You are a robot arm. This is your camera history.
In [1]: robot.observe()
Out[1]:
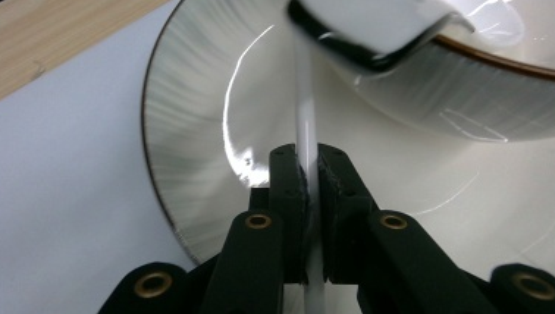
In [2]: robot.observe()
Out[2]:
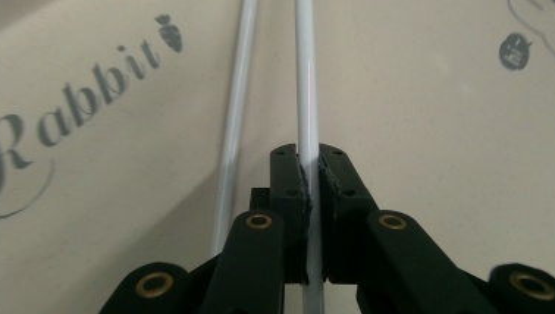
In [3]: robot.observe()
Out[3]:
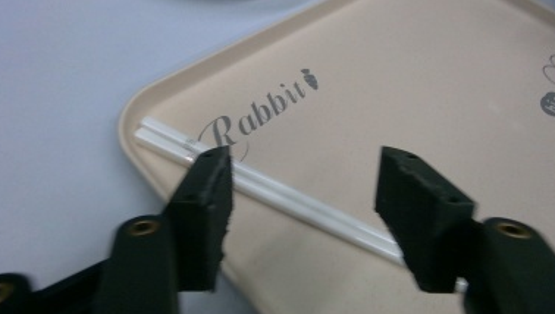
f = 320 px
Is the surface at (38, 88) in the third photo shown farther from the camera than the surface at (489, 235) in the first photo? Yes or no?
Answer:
Yes.
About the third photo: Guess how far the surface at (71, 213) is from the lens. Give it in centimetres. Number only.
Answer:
15.7
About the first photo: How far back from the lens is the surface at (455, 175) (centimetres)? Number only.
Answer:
12.3
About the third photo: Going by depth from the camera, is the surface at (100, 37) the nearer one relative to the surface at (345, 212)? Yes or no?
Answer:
No.
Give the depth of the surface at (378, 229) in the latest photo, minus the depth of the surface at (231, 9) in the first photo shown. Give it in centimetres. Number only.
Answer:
3.7
